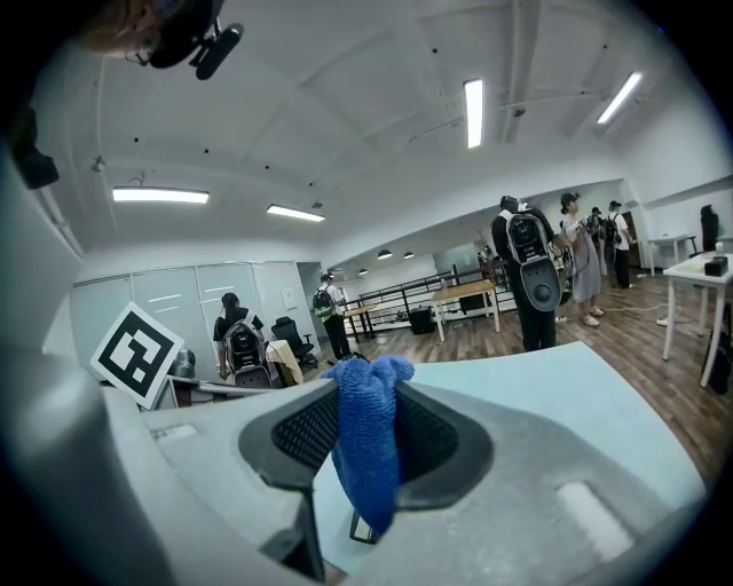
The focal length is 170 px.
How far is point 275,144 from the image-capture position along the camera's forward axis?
1892 millimetres

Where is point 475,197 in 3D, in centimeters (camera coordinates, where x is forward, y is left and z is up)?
(284.6, -209.9, 192.5)

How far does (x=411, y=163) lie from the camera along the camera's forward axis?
119.67 inches

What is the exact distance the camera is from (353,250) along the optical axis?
13.997ft

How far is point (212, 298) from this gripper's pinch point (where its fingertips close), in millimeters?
3331

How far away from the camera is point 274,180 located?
2.55 metres

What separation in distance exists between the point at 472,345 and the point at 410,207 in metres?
2.95

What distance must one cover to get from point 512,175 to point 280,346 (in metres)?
5.11

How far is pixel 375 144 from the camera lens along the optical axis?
8.063 feet

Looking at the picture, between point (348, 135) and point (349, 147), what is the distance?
0.796 ft

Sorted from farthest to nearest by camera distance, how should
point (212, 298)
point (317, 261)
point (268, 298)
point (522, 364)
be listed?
point (317, 261) > point (268, 298) > point (212, 298) > point (522, 364)

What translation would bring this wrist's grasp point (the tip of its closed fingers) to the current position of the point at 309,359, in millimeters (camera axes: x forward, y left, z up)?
(3030, 1166, -1230)

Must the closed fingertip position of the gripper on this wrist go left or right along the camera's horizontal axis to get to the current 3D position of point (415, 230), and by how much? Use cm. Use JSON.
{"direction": "right", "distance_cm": 97.8}

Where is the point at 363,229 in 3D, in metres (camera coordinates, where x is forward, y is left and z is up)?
(4.064, 0.158, 1.588)

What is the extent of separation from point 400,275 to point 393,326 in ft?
8.36

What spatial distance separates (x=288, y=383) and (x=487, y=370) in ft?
8.91

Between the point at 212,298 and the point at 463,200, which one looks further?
the point at 463,200

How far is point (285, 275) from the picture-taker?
3.55 meters

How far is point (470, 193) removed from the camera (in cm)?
288.1

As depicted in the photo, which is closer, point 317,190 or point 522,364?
point 522,364

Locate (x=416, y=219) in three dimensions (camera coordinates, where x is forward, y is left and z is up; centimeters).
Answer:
(345.9, -99.1, 161.2)

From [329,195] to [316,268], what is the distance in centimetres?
190.7

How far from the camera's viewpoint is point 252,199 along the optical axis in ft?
8.95

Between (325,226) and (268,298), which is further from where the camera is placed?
(325,226)

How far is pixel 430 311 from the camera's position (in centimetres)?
321.6

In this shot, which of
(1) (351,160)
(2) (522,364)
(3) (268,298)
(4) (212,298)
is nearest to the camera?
(2) (522,364)

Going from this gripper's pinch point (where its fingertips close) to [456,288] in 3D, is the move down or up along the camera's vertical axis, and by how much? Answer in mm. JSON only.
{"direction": "up", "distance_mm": 148}
